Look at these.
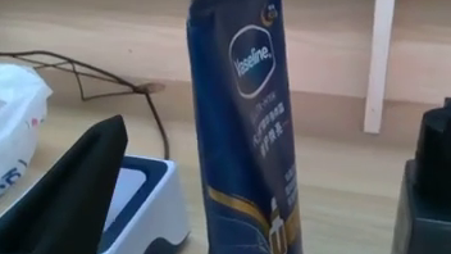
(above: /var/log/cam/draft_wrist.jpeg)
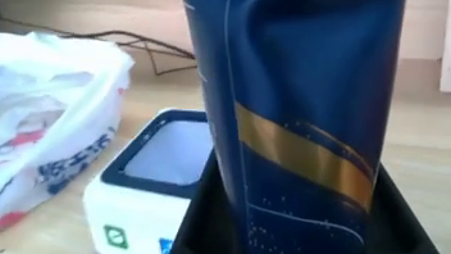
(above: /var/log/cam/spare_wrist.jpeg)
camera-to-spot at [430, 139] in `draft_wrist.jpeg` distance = 17.2 cm.
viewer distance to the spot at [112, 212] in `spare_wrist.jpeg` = 27.2 cm.
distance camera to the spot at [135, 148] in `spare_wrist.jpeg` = 30.9 cm.
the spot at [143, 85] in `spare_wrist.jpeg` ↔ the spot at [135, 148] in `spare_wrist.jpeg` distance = 32.7 cm.
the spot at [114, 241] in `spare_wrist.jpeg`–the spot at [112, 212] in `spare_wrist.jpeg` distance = 2.3 cm.
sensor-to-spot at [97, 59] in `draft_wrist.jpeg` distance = 70.1 cm.
